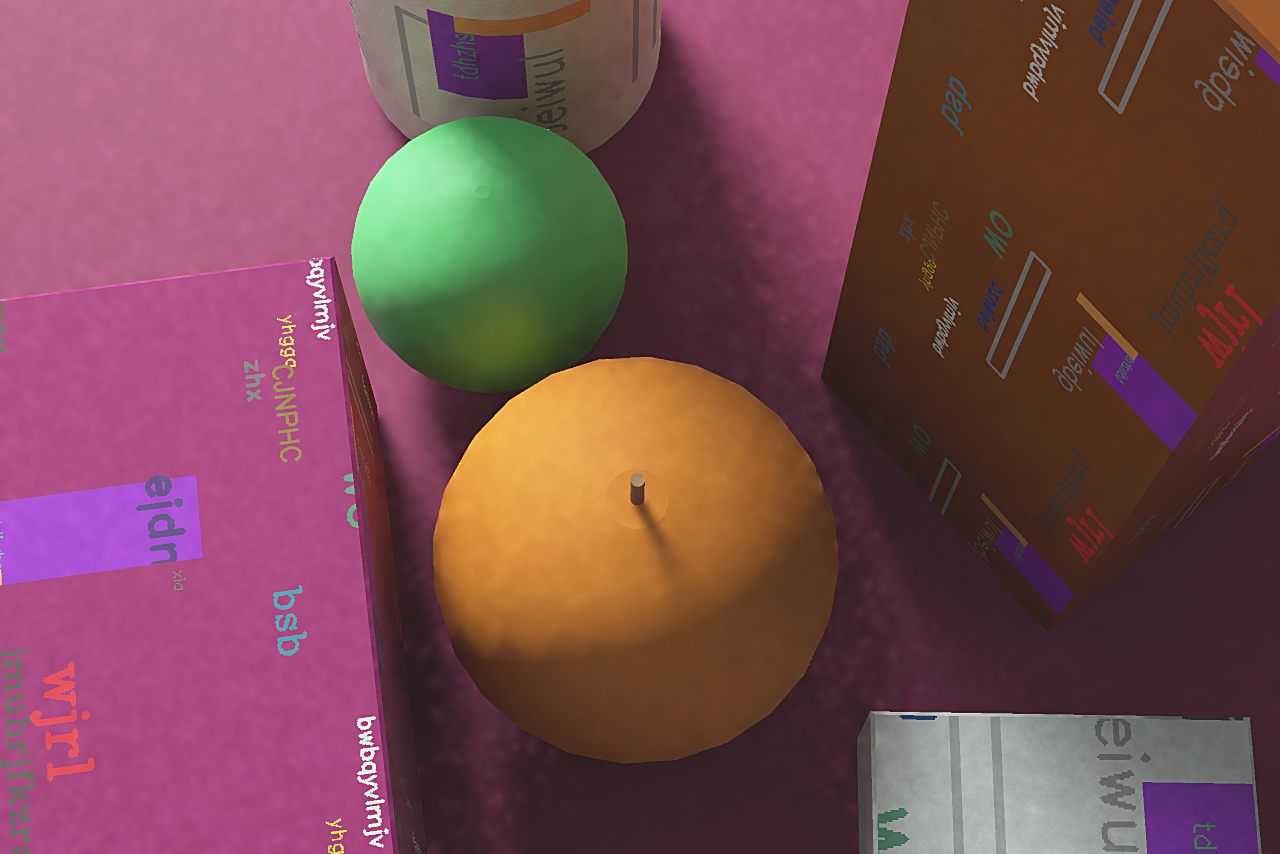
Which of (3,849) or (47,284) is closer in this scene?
(3,849)

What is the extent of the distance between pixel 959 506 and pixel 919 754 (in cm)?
5.8

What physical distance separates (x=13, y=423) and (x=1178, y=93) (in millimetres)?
211

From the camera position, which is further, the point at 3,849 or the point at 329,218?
the point at 329,218

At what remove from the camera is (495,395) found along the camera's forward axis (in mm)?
465

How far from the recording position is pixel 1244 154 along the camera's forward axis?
0.903 ft

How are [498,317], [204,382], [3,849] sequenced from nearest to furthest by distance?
[3,849] → [204,382] → [498,317]

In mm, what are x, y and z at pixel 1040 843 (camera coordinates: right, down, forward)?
(75, 78, 405)

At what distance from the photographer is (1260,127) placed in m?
0.268

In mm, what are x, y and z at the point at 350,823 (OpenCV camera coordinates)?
(-48, 65, 356)

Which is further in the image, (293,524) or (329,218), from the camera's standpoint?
(329,218)

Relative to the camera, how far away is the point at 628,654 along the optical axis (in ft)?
1.244

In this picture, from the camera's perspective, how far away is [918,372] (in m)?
0.416

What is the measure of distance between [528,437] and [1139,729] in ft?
0.428

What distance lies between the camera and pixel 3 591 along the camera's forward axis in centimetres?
36.9

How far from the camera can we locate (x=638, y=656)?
0.380 meters

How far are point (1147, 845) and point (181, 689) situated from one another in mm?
181

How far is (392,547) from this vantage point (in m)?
0.450

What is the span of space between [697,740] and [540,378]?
0.281 ft

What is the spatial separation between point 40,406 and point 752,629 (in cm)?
13.2

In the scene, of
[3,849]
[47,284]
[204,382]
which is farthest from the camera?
[47,284]

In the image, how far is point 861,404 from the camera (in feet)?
1.492

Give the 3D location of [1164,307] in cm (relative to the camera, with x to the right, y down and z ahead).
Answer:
(7.7, -1.8, 31.8)
